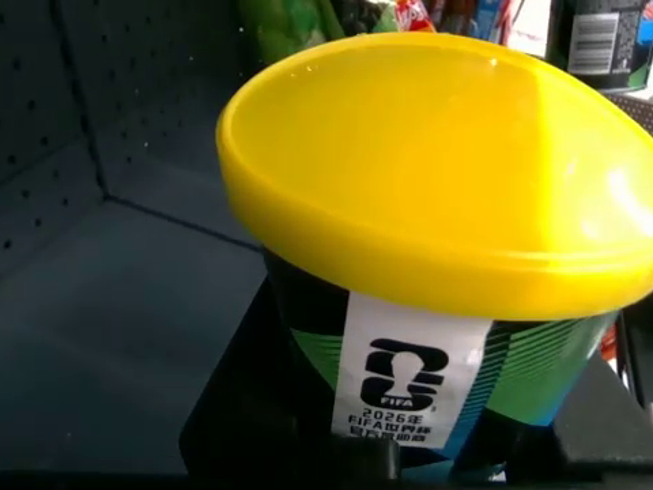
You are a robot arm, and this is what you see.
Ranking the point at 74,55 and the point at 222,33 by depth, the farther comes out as the point at 222,33.
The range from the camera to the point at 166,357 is 26 cm.
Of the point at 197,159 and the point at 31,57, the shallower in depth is the point at 31,57.
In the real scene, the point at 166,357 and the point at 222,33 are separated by 31 cm, point to point.
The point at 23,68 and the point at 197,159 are 17 cm apart.
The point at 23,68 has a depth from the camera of 25 cm.
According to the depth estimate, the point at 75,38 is 27 cm from the camera.
